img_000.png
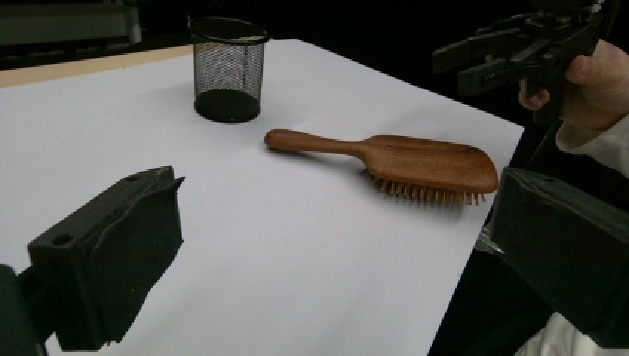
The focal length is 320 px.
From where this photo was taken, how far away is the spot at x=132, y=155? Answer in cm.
Roughly 31.1 centimeters
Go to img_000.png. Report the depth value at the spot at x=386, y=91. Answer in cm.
Roughly 57.7 centimeters
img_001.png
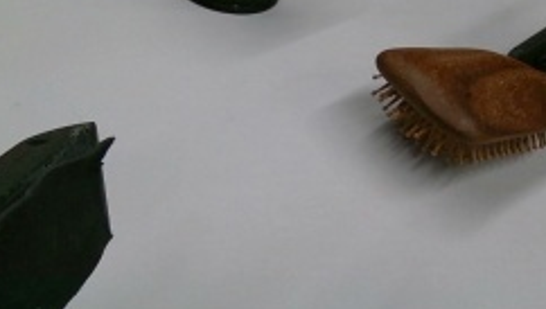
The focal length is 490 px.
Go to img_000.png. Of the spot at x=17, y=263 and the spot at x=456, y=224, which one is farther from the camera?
The spot at x=456, y=224
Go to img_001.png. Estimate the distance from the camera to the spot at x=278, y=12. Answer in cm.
Roughly 39.1 centimeters
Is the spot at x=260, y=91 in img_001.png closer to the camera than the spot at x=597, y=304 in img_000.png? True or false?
False
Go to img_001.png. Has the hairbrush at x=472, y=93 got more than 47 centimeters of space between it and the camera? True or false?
False
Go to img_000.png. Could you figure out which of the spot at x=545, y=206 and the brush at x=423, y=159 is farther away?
The brush at x=423, y=159
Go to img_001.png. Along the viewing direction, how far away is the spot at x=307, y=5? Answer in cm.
Roughly 40.9 centimeters
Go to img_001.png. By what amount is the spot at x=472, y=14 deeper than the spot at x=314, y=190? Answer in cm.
Roughly 20.5 centimeters
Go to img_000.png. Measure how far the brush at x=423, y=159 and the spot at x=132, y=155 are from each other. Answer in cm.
Roughly 28.6 centimeters
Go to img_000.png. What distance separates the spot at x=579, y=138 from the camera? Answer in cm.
Roughly 36.5 centimeters
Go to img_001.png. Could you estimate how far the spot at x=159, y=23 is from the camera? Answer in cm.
Roughly 34.7 centimeters
